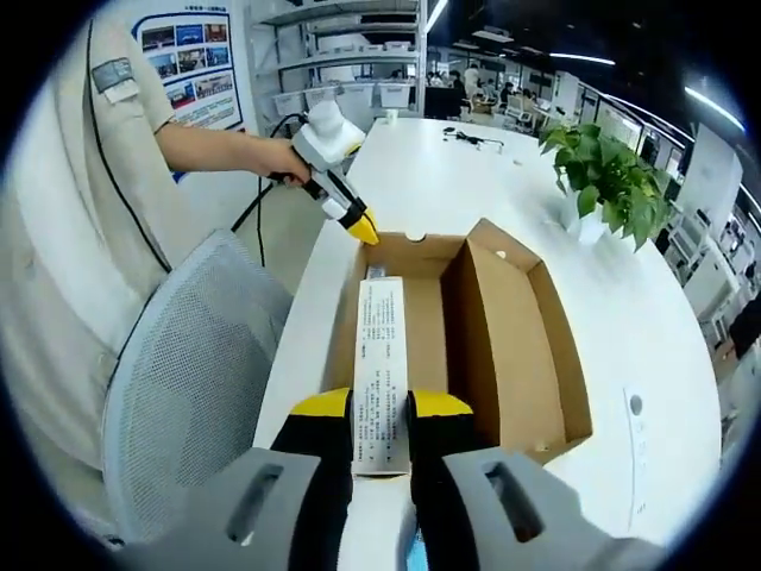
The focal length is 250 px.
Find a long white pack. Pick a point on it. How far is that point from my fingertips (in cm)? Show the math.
Where the fingertips would meet: at (401, 383), depth ≈ 12.8 cm
Long white pack: at (381, 345), depth ≈ 13.2 cm
Ahead = object depth - fingertip depth = 13.2 - 12.8 = 0.4 cm
Right of the fingertips ≈ -1.1 cm
Down from the fingertips ≈ -2.1 cm
Straight-line distance = sqrt(ahead^2 + right^2 + down^2) = sqrt(0.4^2 + (-1.1)^2 + (-2.1)^2) = 2.4 cm
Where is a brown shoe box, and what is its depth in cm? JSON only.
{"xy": [511, 321], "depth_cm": 27.9}
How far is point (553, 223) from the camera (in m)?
0.54
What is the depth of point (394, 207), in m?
0.57
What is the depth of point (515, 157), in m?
0.89
